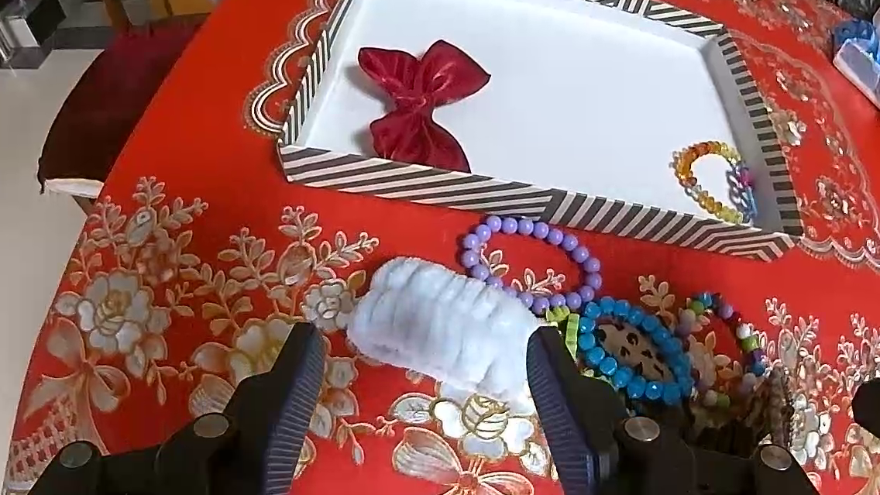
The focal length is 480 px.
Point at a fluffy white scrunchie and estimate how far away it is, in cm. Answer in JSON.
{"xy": [431, 320], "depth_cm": 19.9}
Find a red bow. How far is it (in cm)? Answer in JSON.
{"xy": [444, 75], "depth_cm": 29.6}
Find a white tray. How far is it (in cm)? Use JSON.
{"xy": [603, 79], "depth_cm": 33.6}
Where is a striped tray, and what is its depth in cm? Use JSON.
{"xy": [336, 166], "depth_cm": 24.8}
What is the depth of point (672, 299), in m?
0.252
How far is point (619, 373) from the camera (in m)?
0.213
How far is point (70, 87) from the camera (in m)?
1.321
